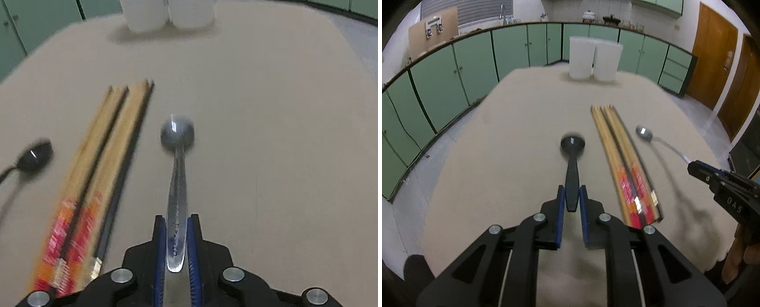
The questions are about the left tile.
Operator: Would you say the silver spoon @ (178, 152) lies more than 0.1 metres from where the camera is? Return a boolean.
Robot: true
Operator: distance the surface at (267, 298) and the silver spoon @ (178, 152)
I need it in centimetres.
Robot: about 15.3 centimetres
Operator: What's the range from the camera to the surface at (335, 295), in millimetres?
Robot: about 126 millimetres
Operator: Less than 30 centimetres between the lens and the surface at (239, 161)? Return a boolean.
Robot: true
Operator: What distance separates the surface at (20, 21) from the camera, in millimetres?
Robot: about 1145 millimetres
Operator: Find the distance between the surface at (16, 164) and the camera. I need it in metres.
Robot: about 0.223 metres
